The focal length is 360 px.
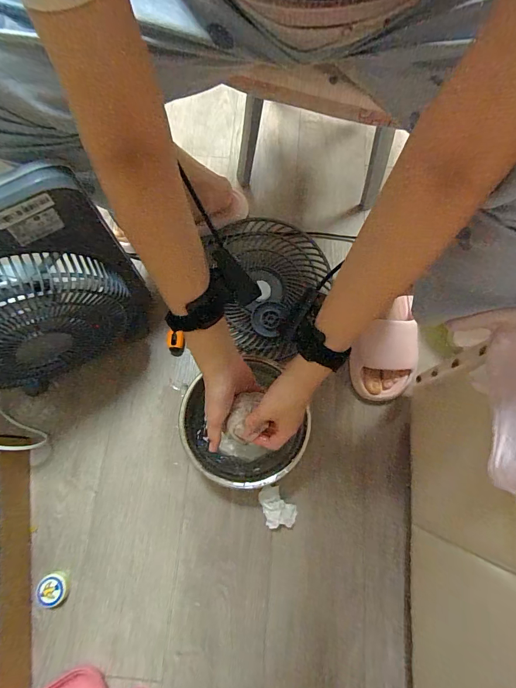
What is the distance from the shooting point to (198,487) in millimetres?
588

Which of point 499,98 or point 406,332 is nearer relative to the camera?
point 499,98

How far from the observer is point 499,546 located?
1.061 ft

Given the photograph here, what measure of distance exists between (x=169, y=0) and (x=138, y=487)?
0.626 meters

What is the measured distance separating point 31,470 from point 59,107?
1.743ft

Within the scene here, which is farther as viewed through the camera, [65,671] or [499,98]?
[65,671]

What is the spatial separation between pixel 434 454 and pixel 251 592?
1.124ft

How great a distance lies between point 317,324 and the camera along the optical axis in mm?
387

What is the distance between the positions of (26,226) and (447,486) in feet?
1.817

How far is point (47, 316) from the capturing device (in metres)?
0.450

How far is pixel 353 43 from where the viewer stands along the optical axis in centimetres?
35.9

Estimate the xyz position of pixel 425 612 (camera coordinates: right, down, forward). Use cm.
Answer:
(20.6, 33.0, 44.3)

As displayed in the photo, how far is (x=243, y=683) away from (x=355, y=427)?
0.405 m

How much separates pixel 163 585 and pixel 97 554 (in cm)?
11.4

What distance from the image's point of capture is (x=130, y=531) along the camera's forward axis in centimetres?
57.2

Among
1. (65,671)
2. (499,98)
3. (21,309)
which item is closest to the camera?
(499,98)

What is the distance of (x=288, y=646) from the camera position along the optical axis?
52.7cm

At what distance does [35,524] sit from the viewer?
1.888ft

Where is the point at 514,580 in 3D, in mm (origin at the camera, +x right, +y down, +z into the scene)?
(216, 199, 303)

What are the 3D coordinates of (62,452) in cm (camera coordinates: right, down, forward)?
(-32.7, 18.2, 60.3)

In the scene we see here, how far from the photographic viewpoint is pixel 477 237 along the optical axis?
1.045 ft

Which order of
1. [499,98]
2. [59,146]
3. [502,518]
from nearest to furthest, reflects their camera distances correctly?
[499,98], [502,518], [59,146]

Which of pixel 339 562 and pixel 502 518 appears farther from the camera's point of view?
pixel 339 562
